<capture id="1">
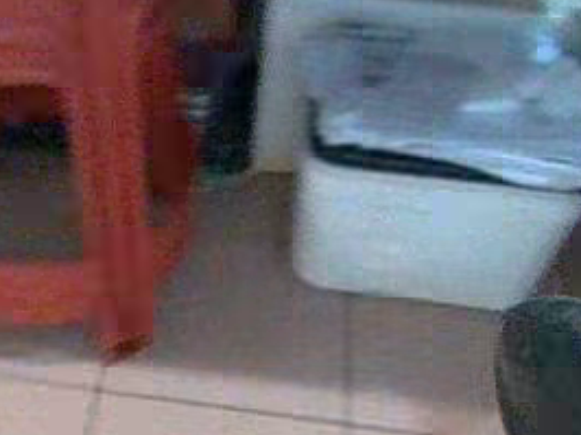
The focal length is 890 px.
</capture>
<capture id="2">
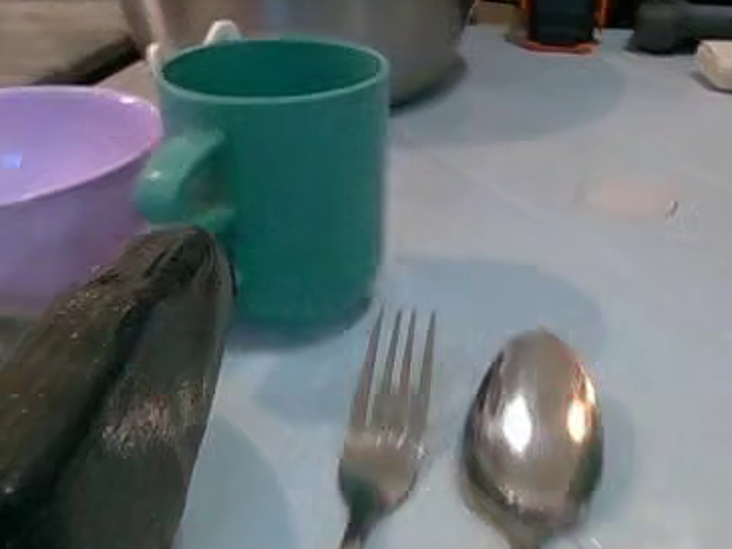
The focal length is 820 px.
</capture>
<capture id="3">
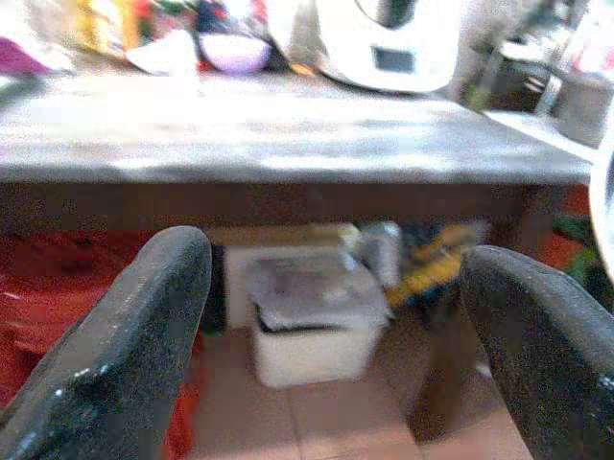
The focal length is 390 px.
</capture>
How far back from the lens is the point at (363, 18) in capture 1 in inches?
~43.9 inches.
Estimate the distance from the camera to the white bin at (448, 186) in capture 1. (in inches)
~39.2 inches.
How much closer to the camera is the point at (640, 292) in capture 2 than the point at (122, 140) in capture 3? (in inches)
5.0 inches.
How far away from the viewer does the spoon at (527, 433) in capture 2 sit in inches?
~8.7 inches.
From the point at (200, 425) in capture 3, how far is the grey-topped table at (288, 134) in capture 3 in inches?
~28.7 inches.
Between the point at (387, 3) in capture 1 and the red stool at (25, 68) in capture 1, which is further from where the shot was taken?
The point at (387, 3) in capture 1.
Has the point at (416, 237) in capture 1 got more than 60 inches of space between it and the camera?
No.
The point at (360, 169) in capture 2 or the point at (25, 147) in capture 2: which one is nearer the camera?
The point at (360, 169) in capture 2.
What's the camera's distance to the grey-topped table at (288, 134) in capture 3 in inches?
~20.0 inches.
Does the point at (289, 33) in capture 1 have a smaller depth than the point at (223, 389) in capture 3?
No.
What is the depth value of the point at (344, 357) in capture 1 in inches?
~41.7 inches.
